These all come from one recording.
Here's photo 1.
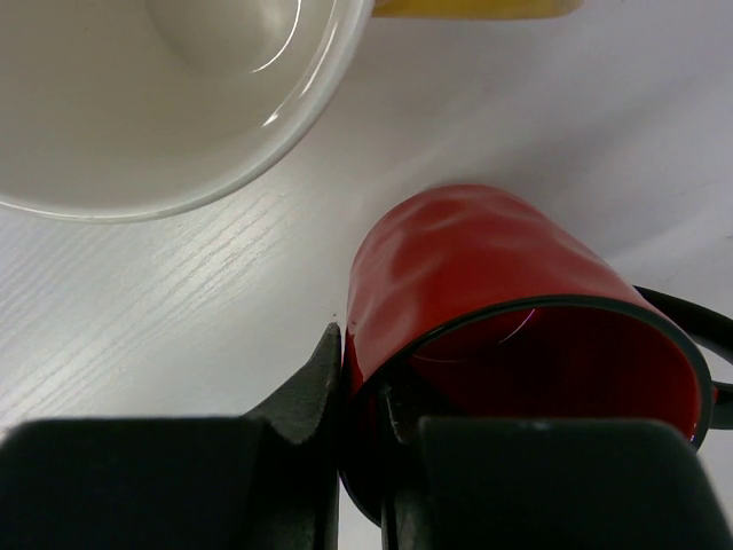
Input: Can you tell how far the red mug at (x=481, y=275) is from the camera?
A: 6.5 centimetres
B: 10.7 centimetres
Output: B
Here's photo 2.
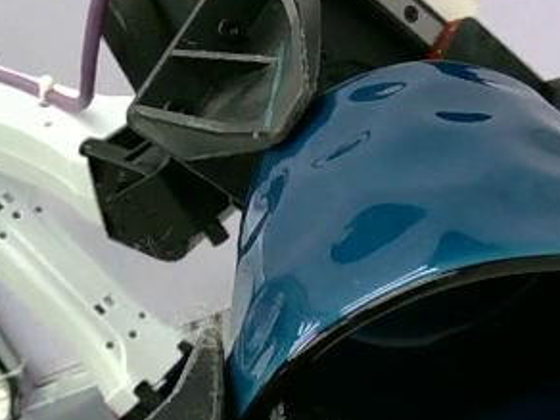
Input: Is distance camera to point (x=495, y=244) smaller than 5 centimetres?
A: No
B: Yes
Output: A
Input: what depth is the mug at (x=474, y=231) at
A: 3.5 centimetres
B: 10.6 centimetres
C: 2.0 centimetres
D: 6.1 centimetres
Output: B
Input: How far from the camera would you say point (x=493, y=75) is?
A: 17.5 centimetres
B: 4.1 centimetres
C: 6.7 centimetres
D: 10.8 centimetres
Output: A
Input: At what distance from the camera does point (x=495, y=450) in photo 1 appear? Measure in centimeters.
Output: 3.3 centimetres
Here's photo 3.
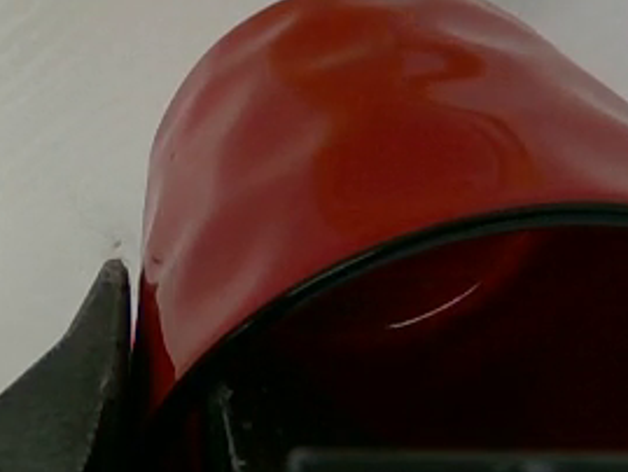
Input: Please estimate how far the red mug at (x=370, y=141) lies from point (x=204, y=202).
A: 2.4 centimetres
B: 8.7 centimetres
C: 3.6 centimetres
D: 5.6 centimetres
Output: A
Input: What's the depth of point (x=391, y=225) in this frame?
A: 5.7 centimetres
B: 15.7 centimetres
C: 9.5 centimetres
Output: C
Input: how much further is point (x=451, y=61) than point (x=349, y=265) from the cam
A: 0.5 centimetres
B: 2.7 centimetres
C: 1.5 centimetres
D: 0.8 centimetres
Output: B
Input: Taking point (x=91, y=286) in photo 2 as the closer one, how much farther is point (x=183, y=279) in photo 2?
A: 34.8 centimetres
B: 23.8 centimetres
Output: A
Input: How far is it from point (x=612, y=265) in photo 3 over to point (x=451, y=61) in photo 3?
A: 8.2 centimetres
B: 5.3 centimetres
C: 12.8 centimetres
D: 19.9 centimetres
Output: B
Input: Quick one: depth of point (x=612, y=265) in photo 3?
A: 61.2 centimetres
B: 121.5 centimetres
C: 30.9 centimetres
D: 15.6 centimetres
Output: D
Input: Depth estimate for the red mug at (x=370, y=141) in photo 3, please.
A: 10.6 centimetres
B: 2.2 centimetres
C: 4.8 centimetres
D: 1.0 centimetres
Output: A
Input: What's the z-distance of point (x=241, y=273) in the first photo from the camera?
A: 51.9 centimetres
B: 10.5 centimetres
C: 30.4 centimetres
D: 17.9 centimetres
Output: D
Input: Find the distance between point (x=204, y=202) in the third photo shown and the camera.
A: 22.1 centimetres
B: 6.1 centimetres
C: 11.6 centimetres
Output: C
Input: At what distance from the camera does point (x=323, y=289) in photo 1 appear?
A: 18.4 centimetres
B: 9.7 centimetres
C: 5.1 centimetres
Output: A
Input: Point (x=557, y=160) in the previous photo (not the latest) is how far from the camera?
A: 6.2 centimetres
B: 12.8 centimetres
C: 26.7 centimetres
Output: B
